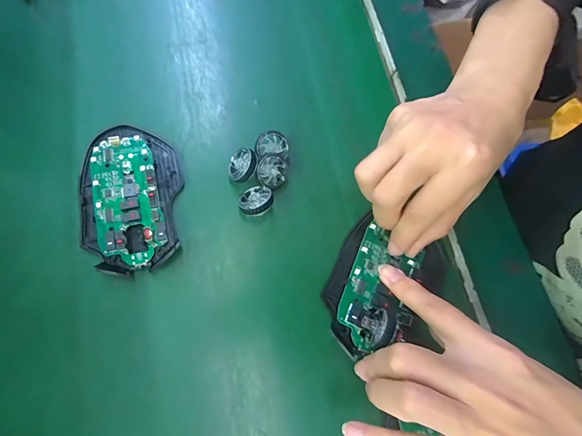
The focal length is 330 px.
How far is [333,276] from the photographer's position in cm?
24.0

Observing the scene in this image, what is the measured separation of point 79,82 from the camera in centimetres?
26.1

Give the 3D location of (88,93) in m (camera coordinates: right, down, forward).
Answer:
(-0.174, -0.107, 0.262)

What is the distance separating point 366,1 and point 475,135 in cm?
21.6

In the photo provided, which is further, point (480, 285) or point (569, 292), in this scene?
point (480, 285)

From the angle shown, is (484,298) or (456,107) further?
(484,298)

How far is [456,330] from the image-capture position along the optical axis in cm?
19.6

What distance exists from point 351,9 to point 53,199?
1.053ft

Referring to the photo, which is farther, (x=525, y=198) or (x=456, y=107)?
(x=525, y=198)

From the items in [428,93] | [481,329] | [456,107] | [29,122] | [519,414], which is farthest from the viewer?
[428,93]

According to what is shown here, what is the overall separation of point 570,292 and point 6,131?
1.393 feet

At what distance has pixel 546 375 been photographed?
17.5 cm

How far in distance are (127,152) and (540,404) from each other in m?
0.28

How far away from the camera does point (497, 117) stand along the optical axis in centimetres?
21.3

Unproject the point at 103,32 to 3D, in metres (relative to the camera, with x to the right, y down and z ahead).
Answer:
(-0.167, -0.165, 0.274)

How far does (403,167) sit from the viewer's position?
20.1 centimetres

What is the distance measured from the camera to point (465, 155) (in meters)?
0.19

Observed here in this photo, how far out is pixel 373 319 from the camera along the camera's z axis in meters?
0.22

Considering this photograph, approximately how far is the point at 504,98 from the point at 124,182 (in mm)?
259

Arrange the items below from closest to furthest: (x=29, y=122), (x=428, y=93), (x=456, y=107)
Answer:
(x=456, y=107)
(x=29, y=122)
(x=428, y=93)

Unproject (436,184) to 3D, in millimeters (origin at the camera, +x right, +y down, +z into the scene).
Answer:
(83, -19, 201)

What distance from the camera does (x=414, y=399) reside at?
0.539 ft

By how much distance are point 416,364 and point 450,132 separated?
127 millimetres
